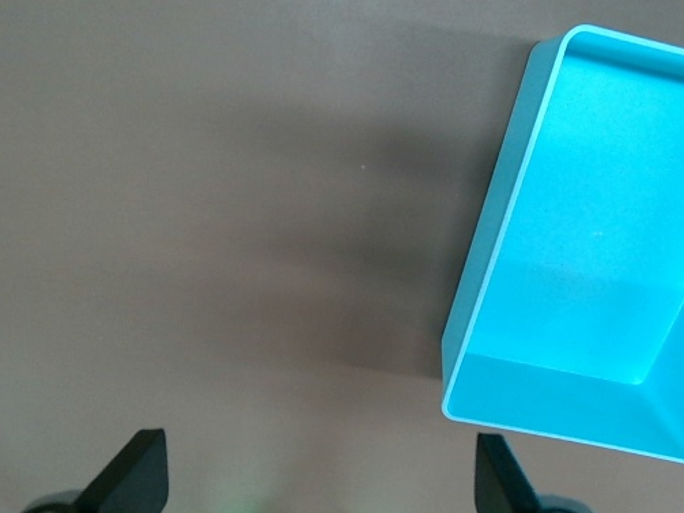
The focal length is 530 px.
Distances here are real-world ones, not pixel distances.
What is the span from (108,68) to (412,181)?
28.0 centimetres

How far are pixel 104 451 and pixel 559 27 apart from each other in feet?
2.113

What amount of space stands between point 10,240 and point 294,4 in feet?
1.166

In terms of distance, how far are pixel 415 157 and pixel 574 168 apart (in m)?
0.142

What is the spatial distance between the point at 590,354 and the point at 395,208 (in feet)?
0.838

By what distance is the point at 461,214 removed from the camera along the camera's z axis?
482 millimetres

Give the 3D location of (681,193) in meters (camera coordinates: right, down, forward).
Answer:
(0.307, -0.057, 0.460)

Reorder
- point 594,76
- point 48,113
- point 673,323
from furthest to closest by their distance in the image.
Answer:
1. point 673,323
2. point 48,113
3. point 594,76

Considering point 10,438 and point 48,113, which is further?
point 10,438

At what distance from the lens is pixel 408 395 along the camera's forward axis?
1.842 feet

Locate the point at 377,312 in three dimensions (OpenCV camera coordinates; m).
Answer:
(0.036, 0.056, 0.526)

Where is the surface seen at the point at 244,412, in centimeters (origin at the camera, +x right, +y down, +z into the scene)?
(-10.8, 17.3, 58.5)

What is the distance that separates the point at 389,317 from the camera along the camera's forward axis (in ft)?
1.730

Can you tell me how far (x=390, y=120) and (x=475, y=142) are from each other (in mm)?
76

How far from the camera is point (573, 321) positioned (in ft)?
1.693

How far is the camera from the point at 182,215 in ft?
1.640

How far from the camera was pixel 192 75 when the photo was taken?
0.451 metres

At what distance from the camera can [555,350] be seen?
52.9cm

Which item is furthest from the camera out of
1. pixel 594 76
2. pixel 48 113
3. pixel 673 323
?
pixel 673 323

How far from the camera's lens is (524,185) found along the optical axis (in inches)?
18.41

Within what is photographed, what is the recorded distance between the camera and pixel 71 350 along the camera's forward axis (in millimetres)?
567

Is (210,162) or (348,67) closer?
(348,67)
